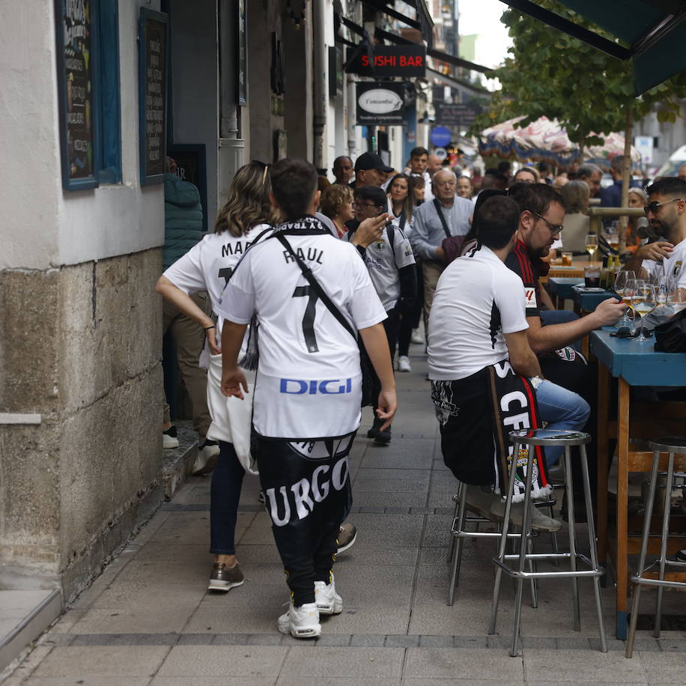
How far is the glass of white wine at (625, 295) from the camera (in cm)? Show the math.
Opposite edges: (627, 270), (626, 325)
Real size ≈ 24.2 cm
Apparent size = √((627 − 626)² + (325 − 270)²) = 55 px
Focal length ≈ 1280 px
Depth = focal length × real size / apparent size = 1280 × 24.2 / 55 = 563.2 cm
